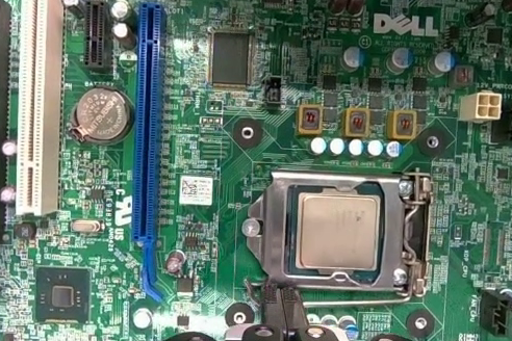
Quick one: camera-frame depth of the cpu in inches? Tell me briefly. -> The cpu sits about 6.4 inches away.
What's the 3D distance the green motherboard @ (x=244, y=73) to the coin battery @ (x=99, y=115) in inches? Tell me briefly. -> Close to 2.3 inches.
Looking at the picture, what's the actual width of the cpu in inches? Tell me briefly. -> Maybe 1.2 inches.
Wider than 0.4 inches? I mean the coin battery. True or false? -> True.
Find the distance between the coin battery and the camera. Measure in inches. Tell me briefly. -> I'd say 6.2 inches.
